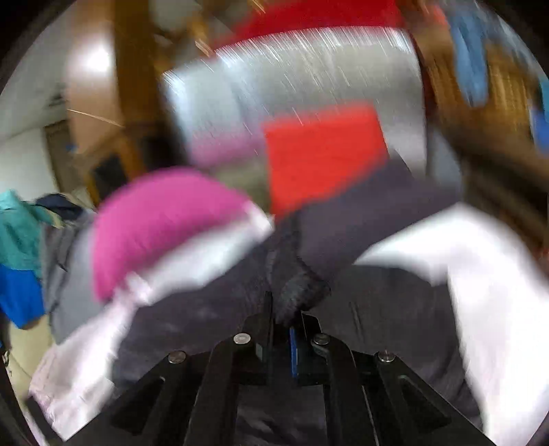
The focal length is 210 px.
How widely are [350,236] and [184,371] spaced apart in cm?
10.8

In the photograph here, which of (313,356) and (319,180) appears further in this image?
(319,180)

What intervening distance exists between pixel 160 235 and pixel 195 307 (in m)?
0.15

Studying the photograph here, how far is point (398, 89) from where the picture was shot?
1.724 feet

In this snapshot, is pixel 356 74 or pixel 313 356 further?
pixel 356 74

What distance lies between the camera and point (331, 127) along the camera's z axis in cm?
63.0

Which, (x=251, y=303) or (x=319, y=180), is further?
(x=319, y=180)

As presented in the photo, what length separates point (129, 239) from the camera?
340mm

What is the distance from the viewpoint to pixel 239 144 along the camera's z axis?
2.465 ft

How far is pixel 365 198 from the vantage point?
125 millimetres

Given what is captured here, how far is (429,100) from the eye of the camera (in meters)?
0.46

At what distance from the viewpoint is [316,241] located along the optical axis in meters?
0.13

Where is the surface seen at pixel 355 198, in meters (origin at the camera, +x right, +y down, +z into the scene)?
(0.051, -0.027, 0.130)

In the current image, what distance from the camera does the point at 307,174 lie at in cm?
62.6

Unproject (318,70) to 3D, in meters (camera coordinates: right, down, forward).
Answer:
(0.144, -0.600, 0.556)

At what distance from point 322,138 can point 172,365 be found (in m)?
0.71

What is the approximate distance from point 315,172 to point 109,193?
840mm

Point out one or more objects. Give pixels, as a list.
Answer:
- blanket [498,292]
